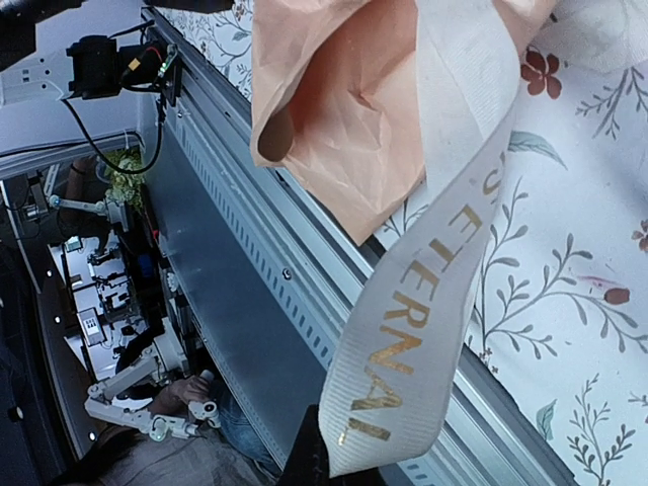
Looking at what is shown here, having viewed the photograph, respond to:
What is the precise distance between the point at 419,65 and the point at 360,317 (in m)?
0.086

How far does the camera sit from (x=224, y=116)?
12.28 inches

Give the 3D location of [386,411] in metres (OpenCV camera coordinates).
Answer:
(0.014, 0.039, 0.072)

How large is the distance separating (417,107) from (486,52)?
0.121 ft

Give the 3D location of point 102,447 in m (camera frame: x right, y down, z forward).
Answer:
(-0.656, 0.604, 0.742)

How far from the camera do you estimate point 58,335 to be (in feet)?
9.265

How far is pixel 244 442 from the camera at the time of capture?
0.671 meters

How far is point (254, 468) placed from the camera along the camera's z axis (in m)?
0.749

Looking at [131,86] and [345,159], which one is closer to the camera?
[345,159]

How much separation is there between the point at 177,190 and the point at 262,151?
423 mm

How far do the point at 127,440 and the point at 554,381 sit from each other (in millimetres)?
1068

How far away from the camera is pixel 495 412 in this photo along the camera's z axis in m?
0.156

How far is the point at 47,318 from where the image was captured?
2.778 meters

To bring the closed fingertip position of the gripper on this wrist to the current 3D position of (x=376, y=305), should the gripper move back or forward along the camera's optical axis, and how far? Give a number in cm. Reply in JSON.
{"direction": "back", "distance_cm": 1.8}

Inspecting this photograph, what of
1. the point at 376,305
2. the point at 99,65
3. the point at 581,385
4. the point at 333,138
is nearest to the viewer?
the point at 376,305

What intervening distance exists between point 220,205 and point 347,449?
1.114 ft

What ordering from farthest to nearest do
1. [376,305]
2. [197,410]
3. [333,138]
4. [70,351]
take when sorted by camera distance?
[70,351] > [197,410] > [333,138] > [376,305]

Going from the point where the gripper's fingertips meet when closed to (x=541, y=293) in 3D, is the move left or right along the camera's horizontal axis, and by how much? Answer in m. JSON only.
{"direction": "right", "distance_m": 0.089}

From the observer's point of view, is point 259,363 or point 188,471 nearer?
point 259,363

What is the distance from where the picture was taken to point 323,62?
0.477 ft

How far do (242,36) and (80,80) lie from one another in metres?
0.263

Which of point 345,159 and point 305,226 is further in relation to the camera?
point 305,226

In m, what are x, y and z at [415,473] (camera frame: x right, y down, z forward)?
(0.071, 0.184, 0.225)

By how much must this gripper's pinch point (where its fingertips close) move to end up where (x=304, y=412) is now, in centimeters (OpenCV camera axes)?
(-2.6, 14.2, 26.7)

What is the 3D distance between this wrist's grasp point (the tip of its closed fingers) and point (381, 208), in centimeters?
10.2

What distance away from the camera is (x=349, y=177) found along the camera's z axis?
0.169 m

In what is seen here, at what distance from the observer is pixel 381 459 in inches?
2.68
